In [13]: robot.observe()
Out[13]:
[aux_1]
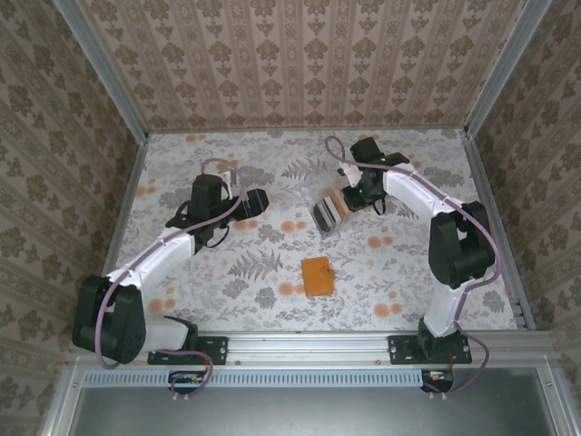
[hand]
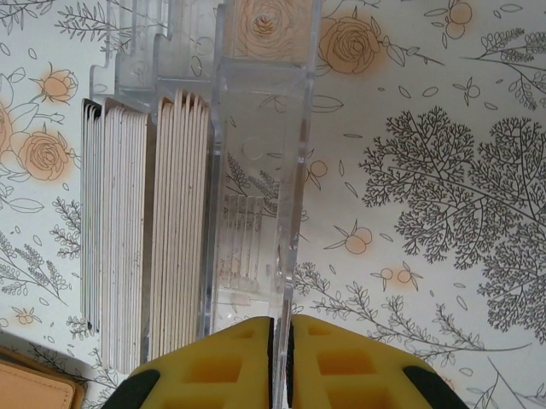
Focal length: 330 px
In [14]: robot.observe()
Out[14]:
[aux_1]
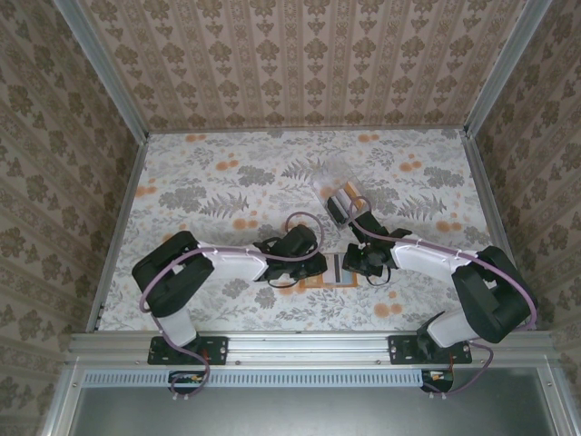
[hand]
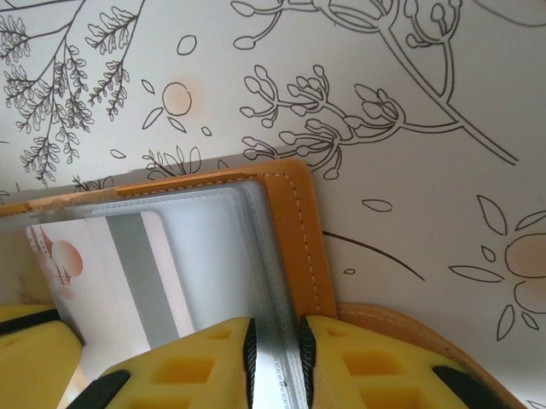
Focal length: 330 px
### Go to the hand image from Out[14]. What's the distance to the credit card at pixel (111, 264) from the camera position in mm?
104

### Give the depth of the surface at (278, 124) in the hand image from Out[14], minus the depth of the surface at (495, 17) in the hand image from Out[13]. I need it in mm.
-72

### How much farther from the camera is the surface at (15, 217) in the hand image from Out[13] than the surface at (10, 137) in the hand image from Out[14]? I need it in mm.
74

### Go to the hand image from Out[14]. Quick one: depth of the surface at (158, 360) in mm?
67

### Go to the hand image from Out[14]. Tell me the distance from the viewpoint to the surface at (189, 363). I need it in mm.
71

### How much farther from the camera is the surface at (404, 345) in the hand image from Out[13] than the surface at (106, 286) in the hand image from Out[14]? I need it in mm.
71

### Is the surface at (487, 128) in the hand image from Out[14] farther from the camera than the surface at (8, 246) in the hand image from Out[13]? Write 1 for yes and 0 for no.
0

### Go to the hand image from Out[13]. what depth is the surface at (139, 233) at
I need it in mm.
102

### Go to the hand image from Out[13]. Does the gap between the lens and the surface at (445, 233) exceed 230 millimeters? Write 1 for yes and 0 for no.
0

